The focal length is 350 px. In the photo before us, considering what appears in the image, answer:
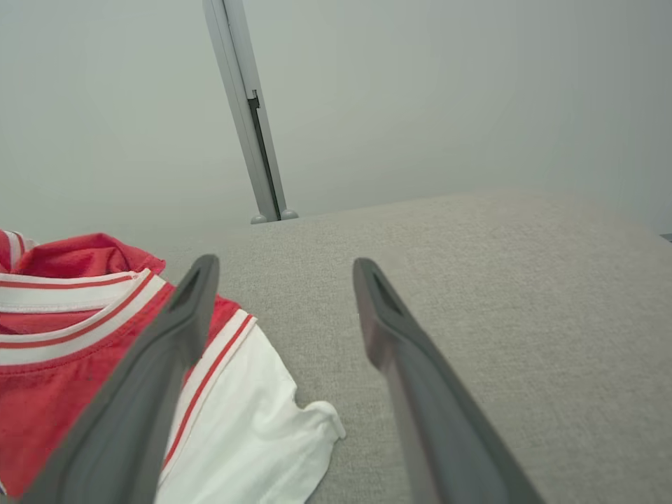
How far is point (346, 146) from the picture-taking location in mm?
693

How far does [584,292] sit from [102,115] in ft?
2.642

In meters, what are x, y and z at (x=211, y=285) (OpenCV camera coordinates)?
(-0.035, 0.009, 0.092)

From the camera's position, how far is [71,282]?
20.3 cm

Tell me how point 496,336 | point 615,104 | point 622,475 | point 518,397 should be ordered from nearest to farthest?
1. point 622,475
2. point 518,397
3. point 496,336
4. point 615,104

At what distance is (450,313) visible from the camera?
27.8cm

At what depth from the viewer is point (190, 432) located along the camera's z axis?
0.628 ft

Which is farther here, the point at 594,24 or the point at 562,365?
the point at 594,24

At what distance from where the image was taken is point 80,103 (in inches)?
24.11

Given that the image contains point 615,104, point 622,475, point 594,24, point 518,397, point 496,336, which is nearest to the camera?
point 622,475

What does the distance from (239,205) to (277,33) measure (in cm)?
34.3

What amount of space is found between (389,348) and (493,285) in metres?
0.251

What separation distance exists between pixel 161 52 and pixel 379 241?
0.546 meters

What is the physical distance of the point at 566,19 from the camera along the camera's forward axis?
0.592 metres

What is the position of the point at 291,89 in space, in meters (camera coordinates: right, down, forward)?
(-0.083, -0.304, 0.630)

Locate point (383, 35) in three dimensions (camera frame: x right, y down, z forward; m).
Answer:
(0.081, -0.371, 0.591)

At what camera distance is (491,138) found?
695mm

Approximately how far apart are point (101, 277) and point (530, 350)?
29.7 centimetres

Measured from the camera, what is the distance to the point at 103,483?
4.8 cm

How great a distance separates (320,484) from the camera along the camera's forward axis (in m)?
0.186

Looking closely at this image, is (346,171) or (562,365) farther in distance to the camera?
(346,171)

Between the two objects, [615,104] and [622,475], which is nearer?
[622,475]

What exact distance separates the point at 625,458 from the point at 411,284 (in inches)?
6.58
